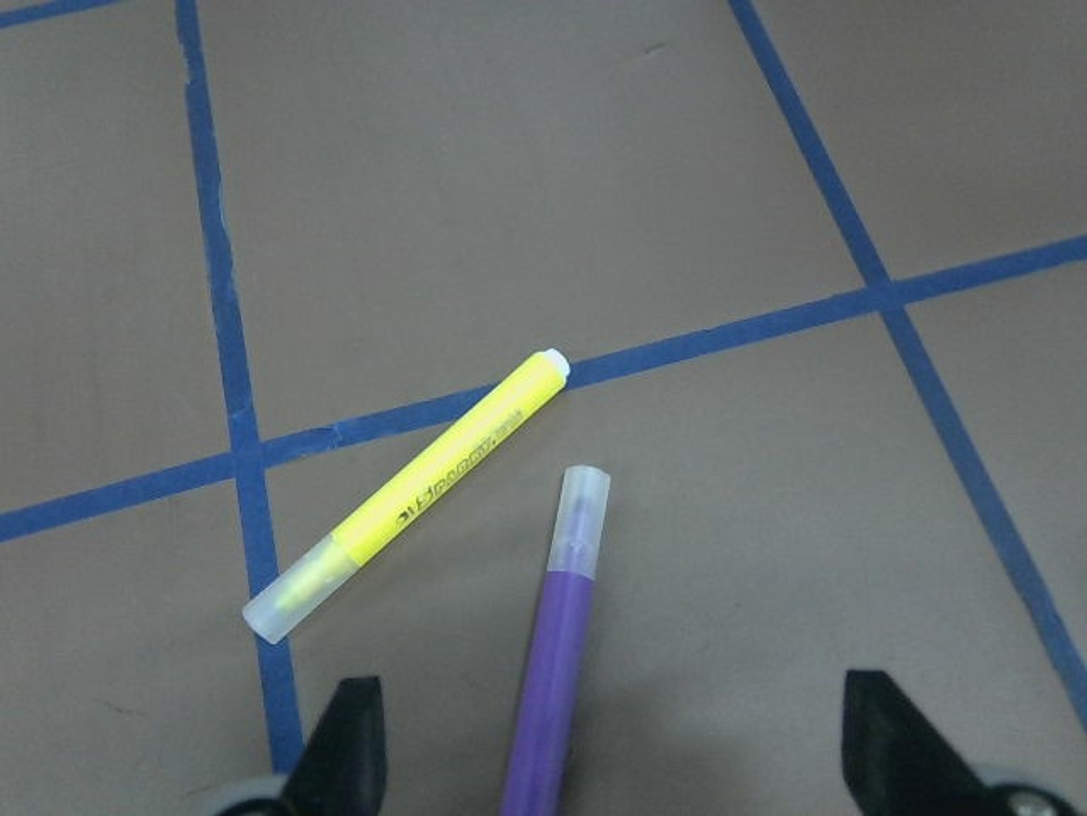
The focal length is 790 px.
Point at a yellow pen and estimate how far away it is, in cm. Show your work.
Pixel: (425, 480)
Edges: (253, 630), (562, 356)
Apparent size = √((562 − 253)² + (630 − 356)²) = 413 px
True size ≈ 13.2 cm
Distance = focal length × true size ÷ apparent size = 790 × 13.2 ÷ 413 = 25.2 cm
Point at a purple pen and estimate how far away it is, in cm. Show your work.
Pixel: (537, 757)
Edges: (534, 638), (581, 647)
Apparent size = √((581 − 534)² + (647 − 638)²) = 48 px
True size ≈ 1.4 cm
Distance = focal length × true size ÷ apparent size = 790 × 1.4 ÷ 48 = 23.0 cm
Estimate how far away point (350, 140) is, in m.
0.320
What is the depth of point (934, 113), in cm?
31.7
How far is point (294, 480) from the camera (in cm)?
26.7
